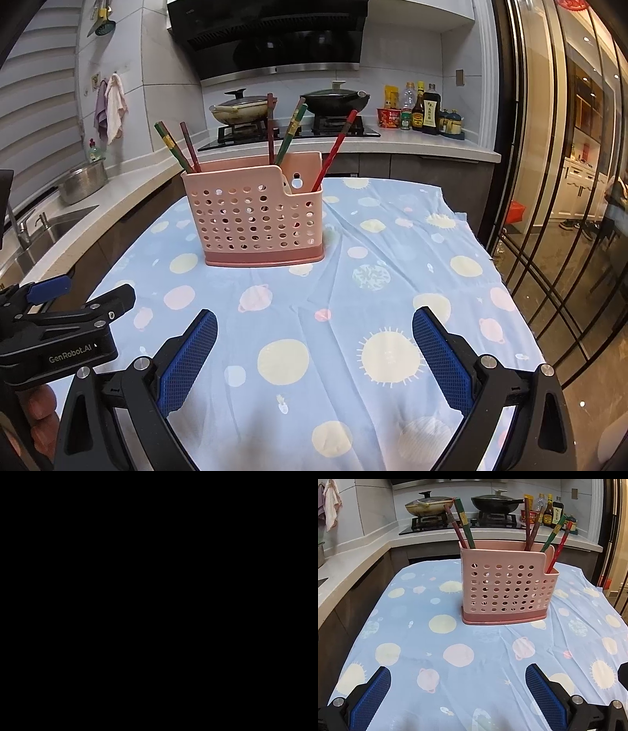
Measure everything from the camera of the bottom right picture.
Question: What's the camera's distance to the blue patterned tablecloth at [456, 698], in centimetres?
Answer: Around 19.5 centimetres.

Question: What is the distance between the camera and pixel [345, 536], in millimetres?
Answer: About 648 millimetres.

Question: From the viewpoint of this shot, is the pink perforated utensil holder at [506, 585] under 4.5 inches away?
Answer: no

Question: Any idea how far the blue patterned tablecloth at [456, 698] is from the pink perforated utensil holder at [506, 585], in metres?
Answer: Roughly 0.190 metres.

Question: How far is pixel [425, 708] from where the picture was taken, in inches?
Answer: The camera is 7.1 inches from pixel [425, 708].

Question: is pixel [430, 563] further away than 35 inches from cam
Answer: no

